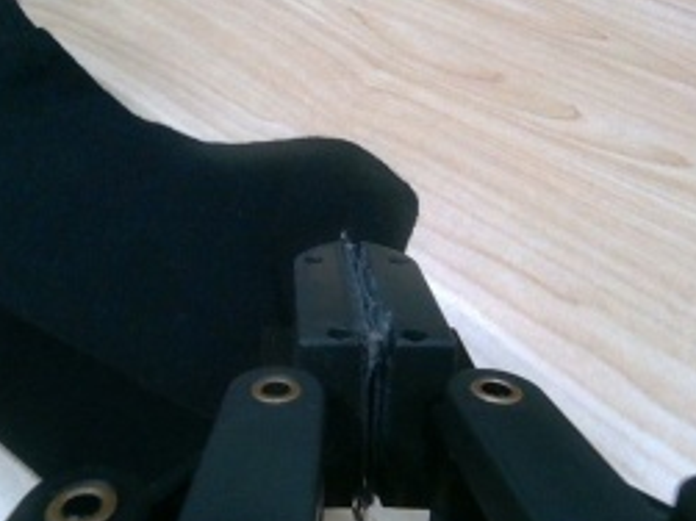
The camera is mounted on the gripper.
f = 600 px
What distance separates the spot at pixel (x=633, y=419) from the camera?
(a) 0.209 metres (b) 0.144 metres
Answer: a
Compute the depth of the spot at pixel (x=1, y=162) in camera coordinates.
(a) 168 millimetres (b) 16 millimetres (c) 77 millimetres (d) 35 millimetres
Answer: a
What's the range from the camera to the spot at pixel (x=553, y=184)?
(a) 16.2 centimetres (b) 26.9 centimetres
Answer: b
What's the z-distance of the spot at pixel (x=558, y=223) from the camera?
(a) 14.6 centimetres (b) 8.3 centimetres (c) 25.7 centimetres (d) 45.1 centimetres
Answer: c
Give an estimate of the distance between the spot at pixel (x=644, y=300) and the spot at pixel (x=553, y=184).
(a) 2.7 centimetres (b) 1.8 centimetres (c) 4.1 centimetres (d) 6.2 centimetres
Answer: d
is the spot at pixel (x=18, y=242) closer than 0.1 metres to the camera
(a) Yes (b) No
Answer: b
